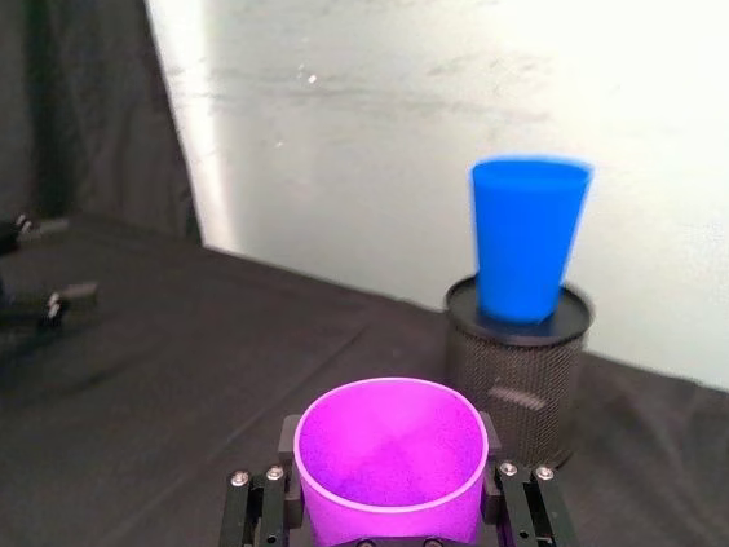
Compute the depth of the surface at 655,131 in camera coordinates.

0.583 metres

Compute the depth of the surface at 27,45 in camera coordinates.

0.712 metres

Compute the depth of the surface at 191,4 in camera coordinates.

0.872 metres

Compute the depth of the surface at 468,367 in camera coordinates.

0.295 metres

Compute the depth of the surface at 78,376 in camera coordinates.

0.411 metres

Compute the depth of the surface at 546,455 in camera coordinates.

0.310 metres

